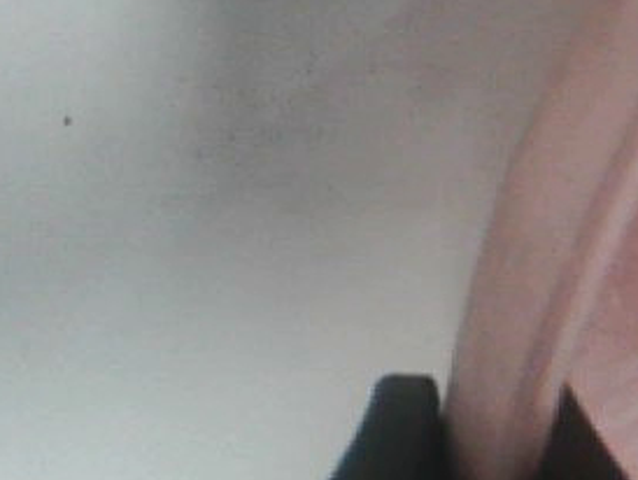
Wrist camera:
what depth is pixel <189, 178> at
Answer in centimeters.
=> 15.7 cm
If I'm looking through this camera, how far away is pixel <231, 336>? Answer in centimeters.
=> 16.6 cm
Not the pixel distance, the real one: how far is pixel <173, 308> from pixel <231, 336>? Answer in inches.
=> 0.4 in
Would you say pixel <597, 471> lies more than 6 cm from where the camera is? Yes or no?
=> Yes
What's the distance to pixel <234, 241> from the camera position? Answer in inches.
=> 6.4 in
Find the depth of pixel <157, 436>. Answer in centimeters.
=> 16.8 cm
